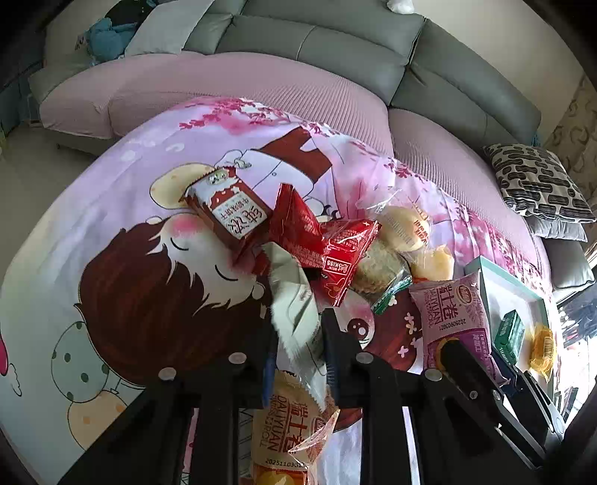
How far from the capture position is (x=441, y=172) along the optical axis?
402mm

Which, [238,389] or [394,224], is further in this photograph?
[394,224]

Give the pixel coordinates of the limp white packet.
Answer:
(294, 298)

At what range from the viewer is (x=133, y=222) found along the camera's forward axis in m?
0.16

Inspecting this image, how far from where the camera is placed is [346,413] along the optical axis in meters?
0.14

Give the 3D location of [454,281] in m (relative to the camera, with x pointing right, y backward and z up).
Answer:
(0.115, -0.139, -0.018)

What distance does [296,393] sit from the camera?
4.47 inches

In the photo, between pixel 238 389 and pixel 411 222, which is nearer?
pixel 238 389

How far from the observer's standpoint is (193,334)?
0.446 feet

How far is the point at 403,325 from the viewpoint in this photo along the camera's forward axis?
18.5 cm

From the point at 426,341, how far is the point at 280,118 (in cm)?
34.4

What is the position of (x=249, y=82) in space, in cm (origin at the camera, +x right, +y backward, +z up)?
(-10.8, -40.3, 39.6)

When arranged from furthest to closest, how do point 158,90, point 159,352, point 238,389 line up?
point 158,90 → point 159,352 → point 238,389

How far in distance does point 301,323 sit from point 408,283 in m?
0.15

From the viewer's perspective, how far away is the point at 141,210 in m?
0.16

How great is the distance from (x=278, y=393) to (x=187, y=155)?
0.771ft

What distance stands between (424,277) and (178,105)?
428 millimetres

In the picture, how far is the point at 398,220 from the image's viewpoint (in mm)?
197
